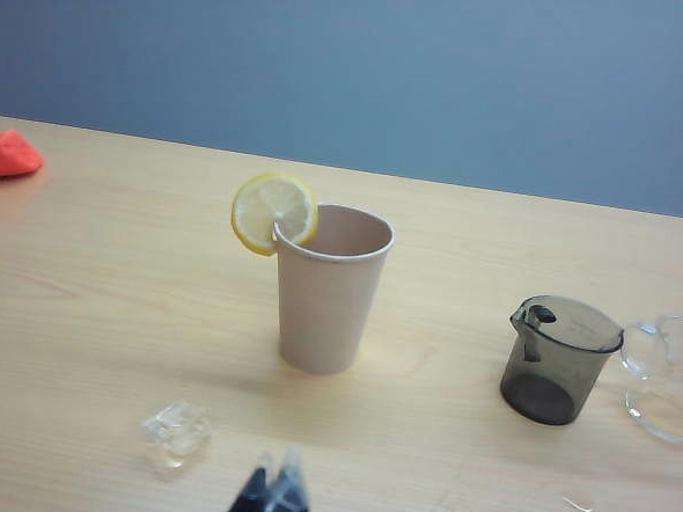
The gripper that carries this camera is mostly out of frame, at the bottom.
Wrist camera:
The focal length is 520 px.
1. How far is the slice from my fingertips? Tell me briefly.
23.5 centimetres from the fingertips.
